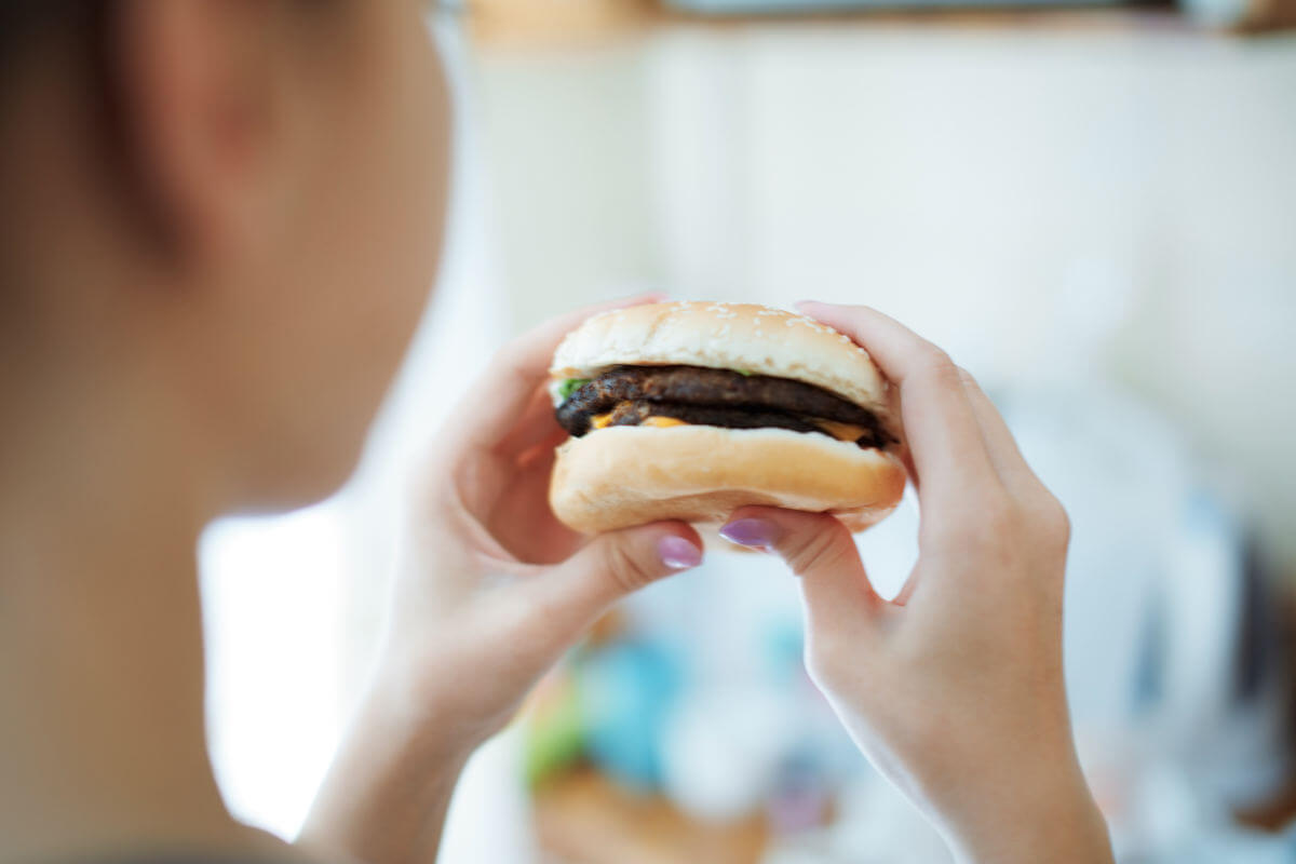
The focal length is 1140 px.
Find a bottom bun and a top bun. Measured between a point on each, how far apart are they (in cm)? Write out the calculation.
Bottom bun: at (718, 475), depth ≈ 31.7 cm
Top bun: at (726, 348), depth ≈ 33.8 cm
Difference across the image ≈ 3.7 cm
Depth difference = 33.8 - 31.7 = 2.1 cm
Distance = √(difference across the image² + depth difference²) = √(3.7² + 2.1²) = 4.3 cm
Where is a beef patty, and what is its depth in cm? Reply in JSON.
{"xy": [712, 401], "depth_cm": 34.4}
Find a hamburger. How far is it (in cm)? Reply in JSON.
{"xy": [718, 419], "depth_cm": 34.3}
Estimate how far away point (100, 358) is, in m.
0.227
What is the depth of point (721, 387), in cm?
34.3
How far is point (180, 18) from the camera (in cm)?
20.9
